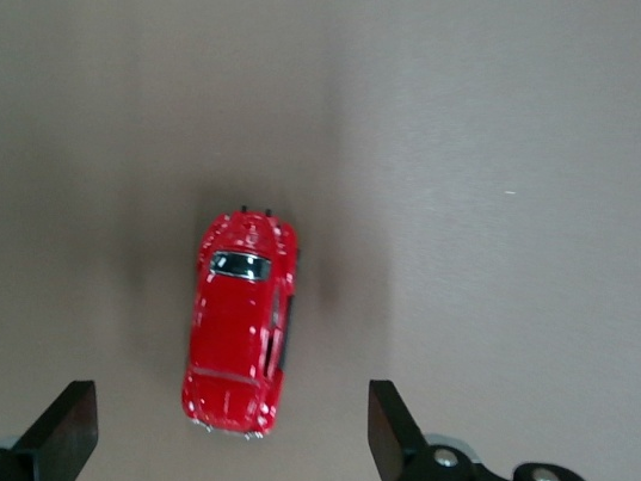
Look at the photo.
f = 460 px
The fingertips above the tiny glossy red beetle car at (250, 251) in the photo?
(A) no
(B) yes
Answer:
A
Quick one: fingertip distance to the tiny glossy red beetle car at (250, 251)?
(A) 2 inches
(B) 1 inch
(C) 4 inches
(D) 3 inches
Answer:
A
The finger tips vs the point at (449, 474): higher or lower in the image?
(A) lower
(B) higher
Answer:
B
